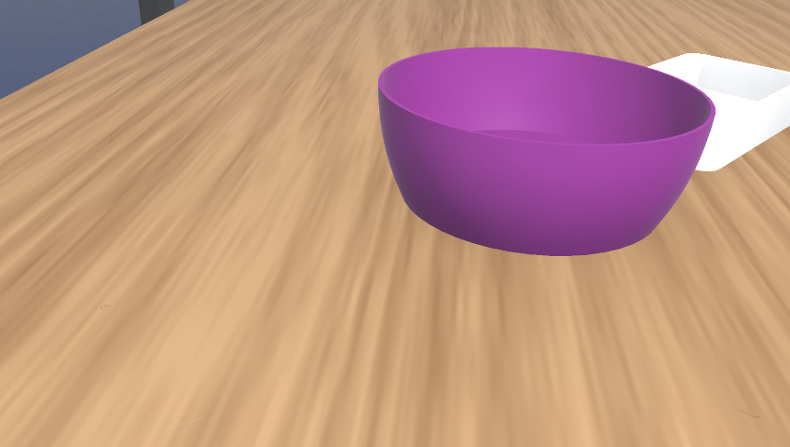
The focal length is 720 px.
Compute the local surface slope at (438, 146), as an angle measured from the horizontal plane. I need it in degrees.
85 deg
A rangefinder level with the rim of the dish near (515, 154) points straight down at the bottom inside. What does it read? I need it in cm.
3.7 cm
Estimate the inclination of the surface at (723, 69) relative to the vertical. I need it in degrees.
0 deg
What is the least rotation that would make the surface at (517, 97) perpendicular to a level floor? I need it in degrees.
13 deg
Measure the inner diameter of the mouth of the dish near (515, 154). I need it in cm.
12.1 cm
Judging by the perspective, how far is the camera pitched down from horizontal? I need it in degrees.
27 deg
